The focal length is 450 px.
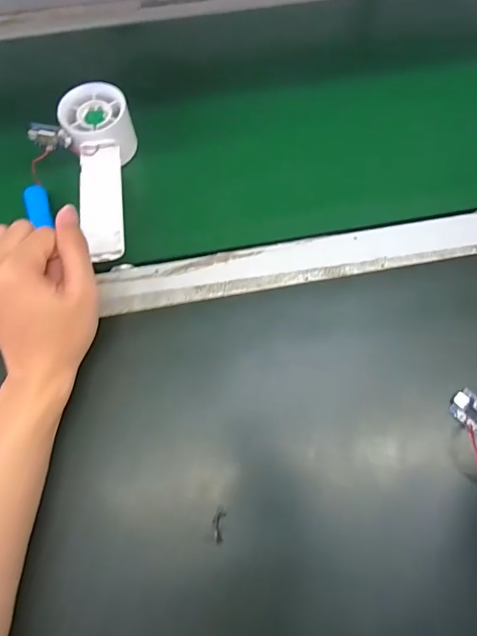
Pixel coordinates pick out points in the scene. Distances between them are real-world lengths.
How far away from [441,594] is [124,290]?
1.327 feet

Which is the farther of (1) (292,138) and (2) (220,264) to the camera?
(1) (292,138)

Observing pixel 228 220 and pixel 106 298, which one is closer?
pixel 106 298

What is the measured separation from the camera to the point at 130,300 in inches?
14.23

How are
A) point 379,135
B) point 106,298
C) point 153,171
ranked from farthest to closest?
1. point 379,135
2. point 153,171
3. point 106,298

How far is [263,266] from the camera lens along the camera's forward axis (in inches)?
14.63

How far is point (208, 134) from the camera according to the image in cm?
47.6

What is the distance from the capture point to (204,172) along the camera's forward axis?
48.0cm

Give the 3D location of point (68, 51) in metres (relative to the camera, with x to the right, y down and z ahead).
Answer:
(-0.290, -0.455, 0.701)

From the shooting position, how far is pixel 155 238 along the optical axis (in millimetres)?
467

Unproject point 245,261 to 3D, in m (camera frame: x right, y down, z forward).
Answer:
(0.005, -0.050, 0.373)

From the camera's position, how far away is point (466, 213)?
1.256 ft

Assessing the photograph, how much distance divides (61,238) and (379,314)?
1.149 feet

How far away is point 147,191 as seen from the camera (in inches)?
17.76

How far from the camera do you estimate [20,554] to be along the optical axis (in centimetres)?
29.8

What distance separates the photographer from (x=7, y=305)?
0.962 ft

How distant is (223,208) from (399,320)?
0.233 meters

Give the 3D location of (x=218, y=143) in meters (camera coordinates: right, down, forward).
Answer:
(-0.022, -0.199, 0.482)

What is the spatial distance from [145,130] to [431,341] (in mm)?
379

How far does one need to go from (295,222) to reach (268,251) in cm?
16.0

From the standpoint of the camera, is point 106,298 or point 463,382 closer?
point 106,298

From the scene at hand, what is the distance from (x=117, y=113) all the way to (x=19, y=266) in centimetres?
17.2

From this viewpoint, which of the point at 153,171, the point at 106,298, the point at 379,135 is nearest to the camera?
the point at 106,298
